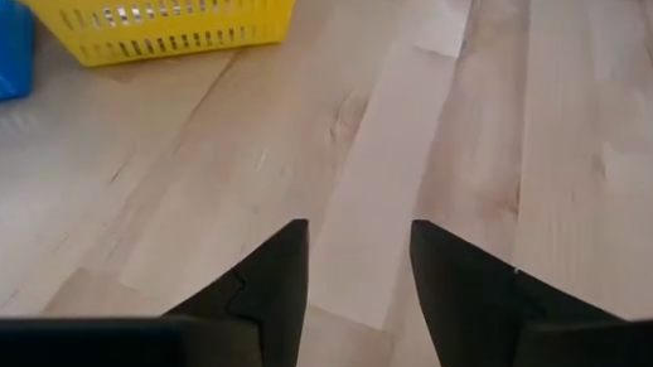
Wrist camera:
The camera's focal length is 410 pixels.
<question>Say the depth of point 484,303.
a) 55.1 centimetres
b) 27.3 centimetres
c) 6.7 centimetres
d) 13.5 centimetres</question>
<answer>c</answer>
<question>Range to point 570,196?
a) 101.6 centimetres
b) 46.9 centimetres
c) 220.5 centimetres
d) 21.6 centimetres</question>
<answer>d</answer>
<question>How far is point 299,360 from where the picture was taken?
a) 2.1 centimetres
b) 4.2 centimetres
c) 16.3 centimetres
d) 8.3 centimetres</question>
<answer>c</answer>
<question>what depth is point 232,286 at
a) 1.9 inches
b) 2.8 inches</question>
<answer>b</answer>
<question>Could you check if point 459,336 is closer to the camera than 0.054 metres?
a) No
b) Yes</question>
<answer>a</answer>
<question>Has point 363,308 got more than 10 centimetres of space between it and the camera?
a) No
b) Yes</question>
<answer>b</answer>
